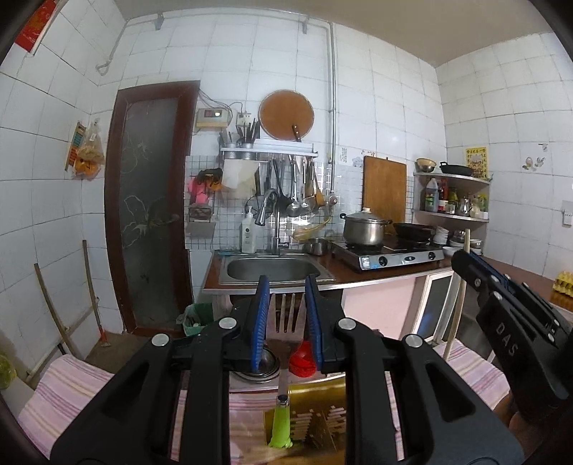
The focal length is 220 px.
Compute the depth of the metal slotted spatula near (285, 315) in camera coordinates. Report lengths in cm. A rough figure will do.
Its depth is about 103 cm.
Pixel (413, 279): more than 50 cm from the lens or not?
yes
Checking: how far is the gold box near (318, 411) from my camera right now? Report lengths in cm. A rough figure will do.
The camera is 21 cm from the gold box near (318, 411).
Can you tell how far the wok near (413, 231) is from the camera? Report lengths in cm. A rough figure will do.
Looks like 125 cm.
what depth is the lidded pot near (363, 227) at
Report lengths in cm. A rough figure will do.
114 cm from the camera.
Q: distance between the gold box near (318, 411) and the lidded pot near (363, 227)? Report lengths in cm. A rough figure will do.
I'd say 103 cm.
